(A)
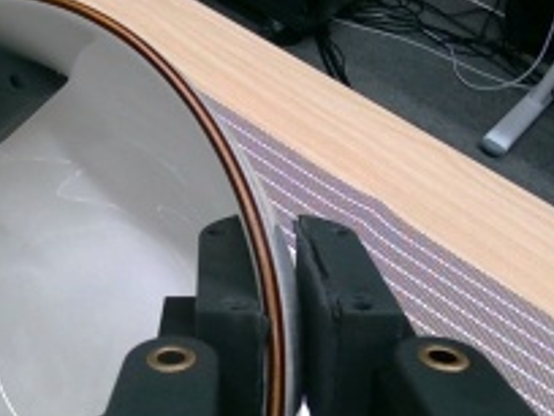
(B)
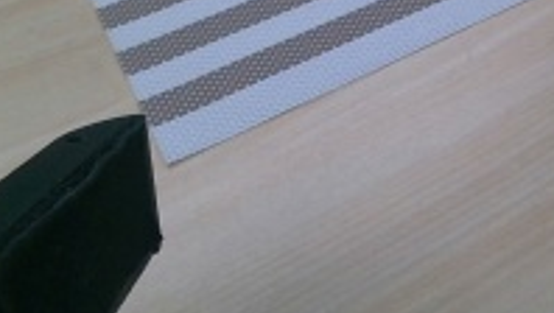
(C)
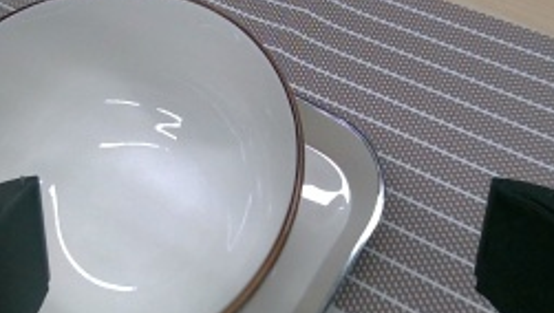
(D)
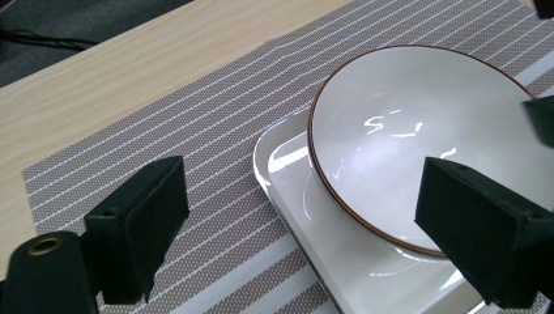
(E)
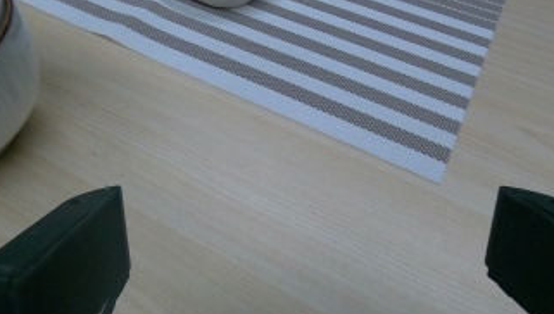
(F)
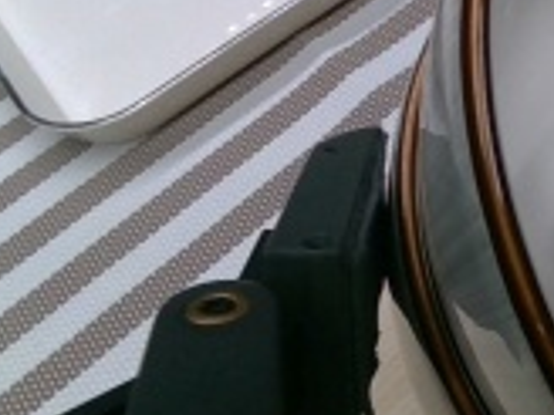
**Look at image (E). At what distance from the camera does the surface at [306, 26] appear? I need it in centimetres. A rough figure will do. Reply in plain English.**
The surface at [306, 26] has a depth from the camera of 26 centimeters.

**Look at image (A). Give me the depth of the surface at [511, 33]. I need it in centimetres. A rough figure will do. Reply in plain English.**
The range from the camera to the surface at [511, 33] is 201 centimeters.

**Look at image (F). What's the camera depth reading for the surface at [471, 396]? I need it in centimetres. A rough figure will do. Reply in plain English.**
The depth of the surface at [471, 396] is 8 centimeters.

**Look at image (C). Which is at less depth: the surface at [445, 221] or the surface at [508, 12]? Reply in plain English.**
Between the surface at [445, 221] and the surface at [508, 12], the one that comes first in depth is the surface at [445, 221].

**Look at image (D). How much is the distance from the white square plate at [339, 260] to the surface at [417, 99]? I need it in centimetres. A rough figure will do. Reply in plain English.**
As the crow flies, the white square plate at [339, 260] to the surface at [417, 99] is 11 centimeters.

